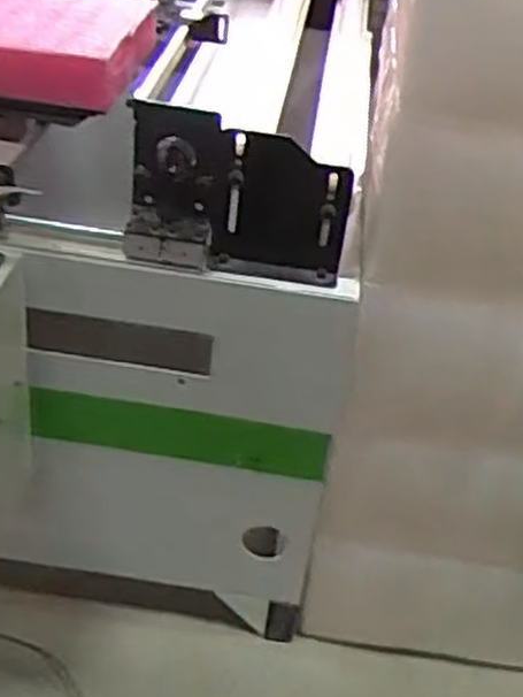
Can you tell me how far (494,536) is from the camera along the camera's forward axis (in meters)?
1.477

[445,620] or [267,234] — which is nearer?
[267,234]

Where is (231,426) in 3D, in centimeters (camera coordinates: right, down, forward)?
(-4.5, 11.6, 138.1)

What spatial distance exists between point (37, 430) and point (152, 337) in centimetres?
26.0

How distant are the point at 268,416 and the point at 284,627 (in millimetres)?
466

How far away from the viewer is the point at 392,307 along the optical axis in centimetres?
122.0

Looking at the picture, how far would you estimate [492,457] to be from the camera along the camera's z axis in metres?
1.383

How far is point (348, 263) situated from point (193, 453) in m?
0.392

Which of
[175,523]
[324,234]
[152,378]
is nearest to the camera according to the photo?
[324,234]

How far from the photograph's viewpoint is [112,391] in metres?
1.365

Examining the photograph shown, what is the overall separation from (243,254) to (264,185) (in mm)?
115

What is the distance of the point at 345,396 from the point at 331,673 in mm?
563

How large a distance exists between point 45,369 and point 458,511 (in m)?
0.682

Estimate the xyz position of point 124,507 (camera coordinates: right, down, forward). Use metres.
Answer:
(-0.223, 0.258, 1.512)

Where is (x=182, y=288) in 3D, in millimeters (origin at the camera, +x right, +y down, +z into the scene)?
(-108, -82, 1231)

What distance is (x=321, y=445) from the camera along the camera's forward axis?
4.476ft

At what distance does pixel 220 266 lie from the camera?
122.9cm

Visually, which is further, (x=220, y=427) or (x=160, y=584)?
(x=160, y=584)

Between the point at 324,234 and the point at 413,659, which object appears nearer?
the point at 324,234

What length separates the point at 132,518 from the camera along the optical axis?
1.525 m

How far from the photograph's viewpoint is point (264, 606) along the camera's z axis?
161.8 centimetres

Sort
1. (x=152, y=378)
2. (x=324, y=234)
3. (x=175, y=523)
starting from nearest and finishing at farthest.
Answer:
(x=324, y=234)
(x=152, y=378)
(x=175, y=523)

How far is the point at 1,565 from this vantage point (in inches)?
64.56
